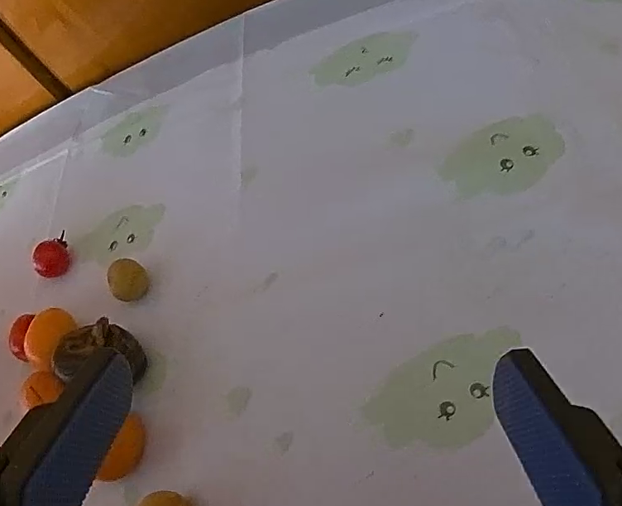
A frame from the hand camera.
The distance of point (585, 494) from the tablecloth at (571, 228) is about 16.3 cm.
As the crow flies, point (537, 446) to point (35, 4) is 48.3 cm.
In camera coordinates, the tablecloth at (571, 228) has a depth of 20.4 cm.
Out of point (537, 446) and point (2, 31), the one further from the camera is point (2, 31).
From the viewpoint of this photo, point (495, 210) is 22.4 cm away.
Given point (35, 4) and point (585, 494), the farther one from the lens is point (35, 4).
Relative to the camera, point (393, 383) sits at a depth of 20.6 cm.
